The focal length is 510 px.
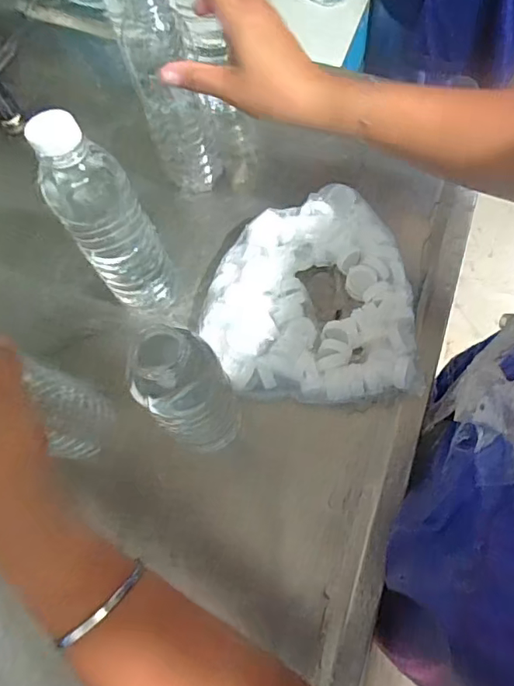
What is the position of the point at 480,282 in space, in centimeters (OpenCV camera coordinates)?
(70.0, -18.9, 150.0)

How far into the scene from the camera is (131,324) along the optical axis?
0.535 m

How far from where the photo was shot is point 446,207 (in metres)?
0.543

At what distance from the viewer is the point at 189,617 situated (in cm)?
28.4

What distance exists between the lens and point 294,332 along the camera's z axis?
0.487 meters

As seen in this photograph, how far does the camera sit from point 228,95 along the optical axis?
39.9 centimetres

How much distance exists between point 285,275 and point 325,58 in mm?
440

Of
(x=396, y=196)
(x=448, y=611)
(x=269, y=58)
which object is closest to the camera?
(x=448, y=611)

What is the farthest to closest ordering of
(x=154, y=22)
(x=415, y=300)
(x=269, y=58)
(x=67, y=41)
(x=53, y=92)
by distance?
(x=67, y=41) > (x=53, y=92) > (x=415, y=300) > (x=154, y=22) > (x=269, y=58)

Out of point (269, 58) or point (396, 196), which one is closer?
point (269, 58)

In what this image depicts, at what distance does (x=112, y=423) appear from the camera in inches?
19.20

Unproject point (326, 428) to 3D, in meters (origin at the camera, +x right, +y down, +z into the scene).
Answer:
(0.070, 0.082, 0.483)

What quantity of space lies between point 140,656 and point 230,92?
370 millimetres

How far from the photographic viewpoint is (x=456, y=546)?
0.831 feet

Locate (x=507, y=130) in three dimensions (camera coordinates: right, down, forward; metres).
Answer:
(0.184, -0.155, 0.351)

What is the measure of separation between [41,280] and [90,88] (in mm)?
277

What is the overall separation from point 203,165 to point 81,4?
34.3 centimetres

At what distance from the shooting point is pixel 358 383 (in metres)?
0.463

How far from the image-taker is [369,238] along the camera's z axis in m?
0.511

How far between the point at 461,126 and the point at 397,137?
48 millimetres

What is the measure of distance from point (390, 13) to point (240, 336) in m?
0.534

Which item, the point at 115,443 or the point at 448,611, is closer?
the point at 448,611

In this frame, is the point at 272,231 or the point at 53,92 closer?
the point at 272,231
